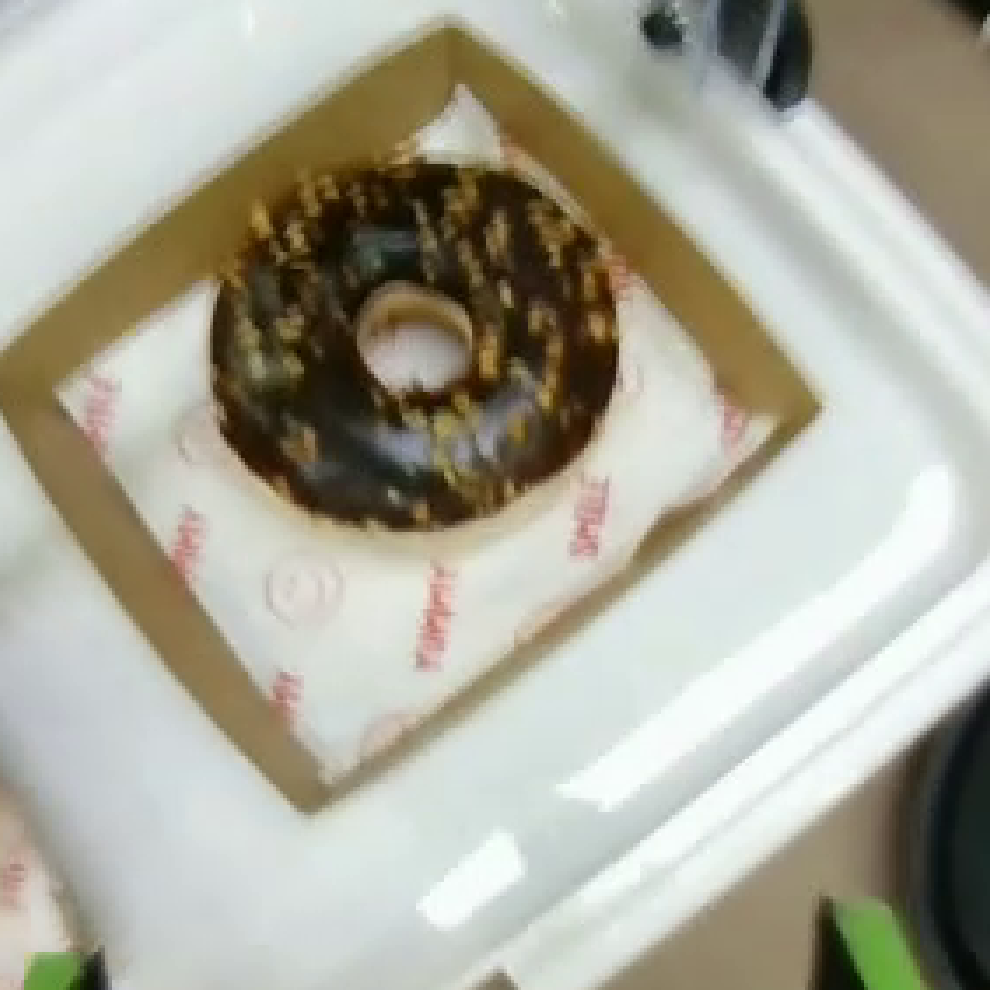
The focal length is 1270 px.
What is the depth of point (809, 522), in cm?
28.4
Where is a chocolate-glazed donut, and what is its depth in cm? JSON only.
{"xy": [474, 246], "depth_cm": 27.2}
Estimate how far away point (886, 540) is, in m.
0.280
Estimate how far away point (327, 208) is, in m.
0.277
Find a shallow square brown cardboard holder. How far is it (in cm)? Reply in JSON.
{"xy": [404, 89], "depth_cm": 29.2}
